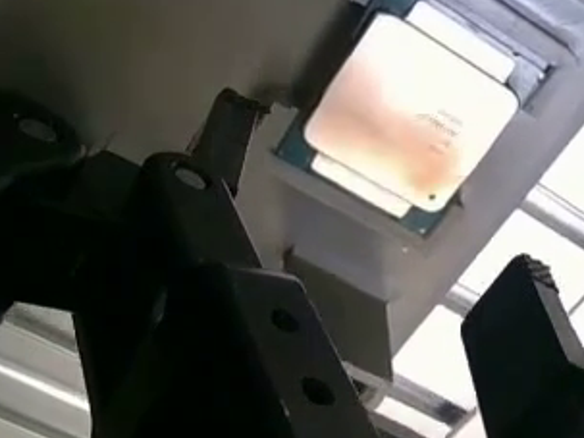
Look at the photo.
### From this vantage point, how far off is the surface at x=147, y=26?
18.9 centimetres

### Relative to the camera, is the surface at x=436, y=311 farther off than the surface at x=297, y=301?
Yes

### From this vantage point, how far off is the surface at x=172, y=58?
19.2 centimetres

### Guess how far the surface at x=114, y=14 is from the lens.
18.8 centimetres

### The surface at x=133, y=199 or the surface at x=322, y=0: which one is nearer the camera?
The surface at x=133, y=199

